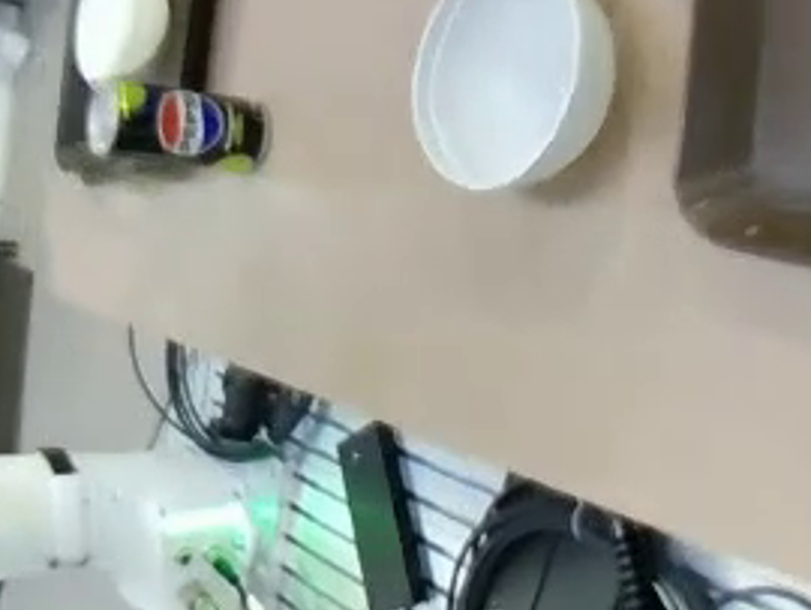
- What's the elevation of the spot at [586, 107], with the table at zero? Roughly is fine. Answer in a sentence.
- Its height is 0.04 metres.
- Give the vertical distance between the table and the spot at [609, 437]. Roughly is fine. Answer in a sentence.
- It's 0.00 metres up.
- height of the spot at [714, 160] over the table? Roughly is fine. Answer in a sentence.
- Its height is 0.02 metres.
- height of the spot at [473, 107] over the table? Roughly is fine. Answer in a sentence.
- It's 0.02 metres up.
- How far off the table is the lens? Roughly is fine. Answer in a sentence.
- The camera is at 0.37 metres.
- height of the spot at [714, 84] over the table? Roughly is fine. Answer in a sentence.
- It's 0.02 metres up.
